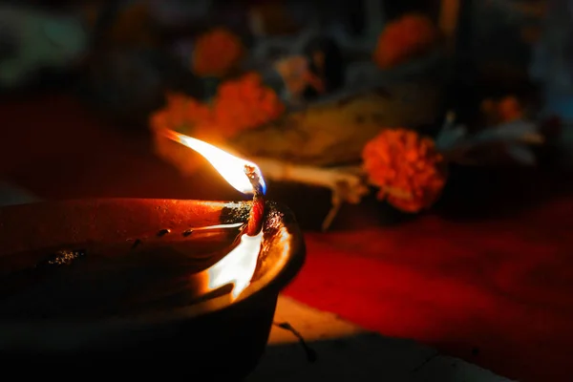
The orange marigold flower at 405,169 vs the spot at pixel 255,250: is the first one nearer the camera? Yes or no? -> no
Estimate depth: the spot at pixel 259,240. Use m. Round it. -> about 0.35 m
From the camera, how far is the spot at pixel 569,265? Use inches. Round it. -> about 21 in
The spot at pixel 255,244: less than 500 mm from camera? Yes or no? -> yes
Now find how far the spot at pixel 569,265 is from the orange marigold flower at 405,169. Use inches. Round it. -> about 4 in
